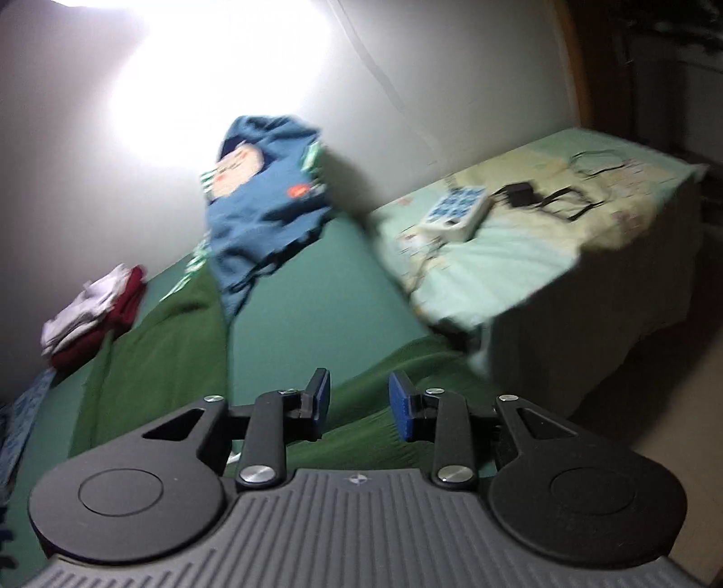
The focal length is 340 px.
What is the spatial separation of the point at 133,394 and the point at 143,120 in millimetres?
575

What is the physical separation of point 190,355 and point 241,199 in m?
0.252

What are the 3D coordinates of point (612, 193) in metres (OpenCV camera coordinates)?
(0.428, -0.172, 0.434)

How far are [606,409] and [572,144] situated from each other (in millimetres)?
693

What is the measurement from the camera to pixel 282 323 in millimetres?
320

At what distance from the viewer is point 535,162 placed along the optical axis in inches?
22.97

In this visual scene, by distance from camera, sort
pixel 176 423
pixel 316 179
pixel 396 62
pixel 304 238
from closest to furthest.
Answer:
pixel 176 423, pixel 304 238, pixel 316 179, pixel 396 62

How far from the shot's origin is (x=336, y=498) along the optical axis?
5.0cm

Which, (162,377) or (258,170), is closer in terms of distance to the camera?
(162,377)

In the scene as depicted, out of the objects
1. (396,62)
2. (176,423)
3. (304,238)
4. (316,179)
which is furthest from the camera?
(396,62)

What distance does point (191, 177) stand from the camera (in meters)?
0.654

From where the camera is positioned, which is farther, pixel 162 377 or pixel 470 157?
pixel 470 157

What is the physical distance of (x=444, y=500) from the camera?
0.160ft

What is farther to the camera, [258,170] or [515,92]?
[515,92]

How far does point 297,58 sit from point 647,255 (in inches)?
32.14

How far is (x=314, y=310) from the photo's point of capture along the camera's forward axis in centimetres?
31.4

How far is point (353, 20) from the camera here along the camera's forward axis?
0.560 meters

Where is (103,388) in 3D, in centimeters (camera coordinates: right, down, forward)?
(-36.6, 13.4, 36.2)

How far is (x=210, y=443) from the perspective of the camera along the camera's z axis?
0.067 metres

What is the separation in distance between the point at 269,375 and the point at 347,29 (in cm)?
71.6

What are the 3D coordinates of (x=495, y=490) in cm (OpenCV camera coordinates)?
(2.4, 3.5, 4.9)

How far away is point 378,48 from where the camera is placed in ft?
2.012

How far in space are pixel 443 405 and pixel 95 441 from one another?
1.428 ft
